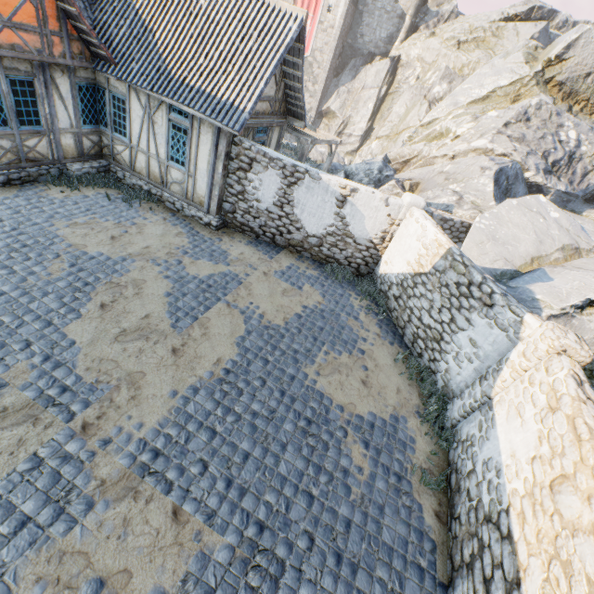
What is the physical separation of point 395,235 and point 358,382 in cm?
529

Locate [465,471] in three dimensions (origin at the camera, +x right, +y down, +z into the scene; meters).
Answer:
(3.23, 3.34, 5.70)

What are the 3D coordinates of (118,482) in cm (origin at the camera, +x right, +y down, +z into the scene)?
(-265, 274, 440)

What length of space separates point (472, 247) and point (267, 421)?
305 inches

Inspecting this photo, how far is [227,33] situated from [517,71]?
930 inches

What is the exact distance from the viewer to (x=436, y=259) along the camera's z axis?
27.1 feet

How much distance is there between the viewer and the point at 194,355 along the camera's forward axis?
642cm

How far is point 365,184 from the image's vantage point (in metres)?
18.5

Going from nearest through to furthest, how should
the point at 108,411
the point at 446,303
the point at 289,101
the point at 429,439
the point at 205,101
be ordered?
the point at 108,411 → the point at 429,439 → the point at 446,303 → the point at 205,101 → the point at 289,101

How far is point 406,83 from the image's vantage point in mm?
32000

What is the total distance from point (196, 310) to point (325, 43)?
40.0 metres

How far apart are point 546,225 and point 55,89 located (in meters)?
15.7

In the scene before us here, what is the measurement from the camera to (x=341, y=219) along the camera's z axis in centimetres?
1009

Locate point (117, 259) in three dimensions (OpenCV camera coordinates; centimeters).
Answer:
(-480, -100, 794)

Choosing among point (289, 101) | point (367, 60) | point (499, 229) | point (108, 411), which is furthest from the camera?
point (367, 60)

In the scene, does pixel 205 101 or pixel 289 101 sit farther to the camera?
pixel 289 101

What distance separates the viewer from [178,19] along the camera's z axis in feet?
29.0

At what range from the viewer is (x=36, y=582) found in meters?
3.47

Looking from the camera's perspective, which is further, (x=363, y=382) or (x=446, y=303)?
(x=446, y=303)

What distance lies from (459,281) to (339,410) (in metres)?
4.41

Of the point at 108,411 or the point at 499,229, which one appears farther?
the point at 499,229

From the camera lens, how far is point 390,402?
711 centimetres

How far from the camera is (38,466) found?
4.26 m
